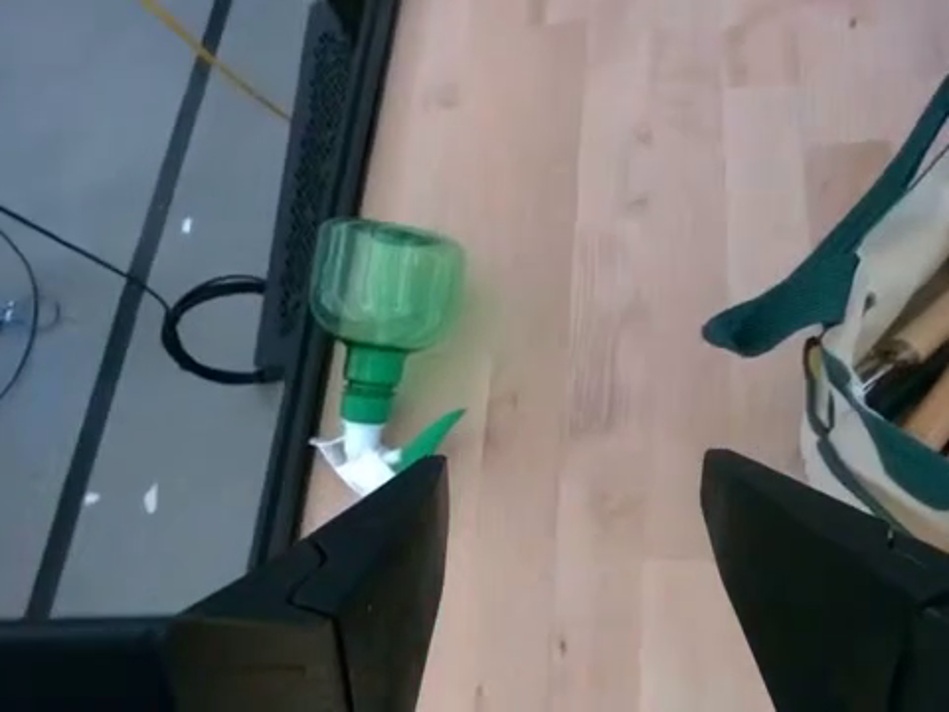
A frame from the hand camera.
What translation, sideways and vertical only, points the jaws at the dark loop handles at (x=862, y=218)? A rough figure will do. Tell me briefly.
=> Approximately 120 millimeters right and 25 millimeters up.
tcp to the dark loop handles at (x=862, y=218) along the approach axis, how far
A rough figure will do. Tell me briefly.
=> Looks like 145 millimeters.
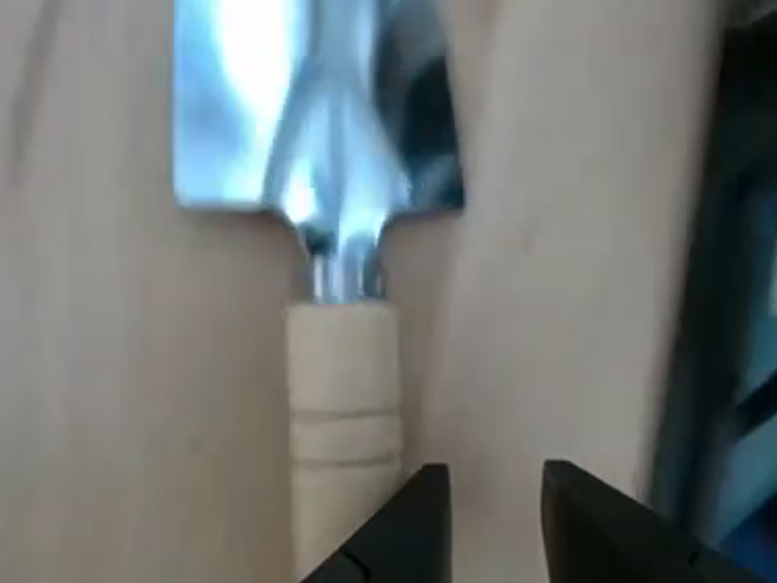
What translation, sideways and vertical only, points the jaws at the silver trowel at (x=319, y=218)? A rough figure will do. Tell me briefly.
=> Approximately 27 millimeters left and 42 millimeters up.
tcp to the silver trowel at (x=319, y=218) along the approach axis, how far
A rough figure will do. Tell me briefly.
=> Looks like 11 millimeters.
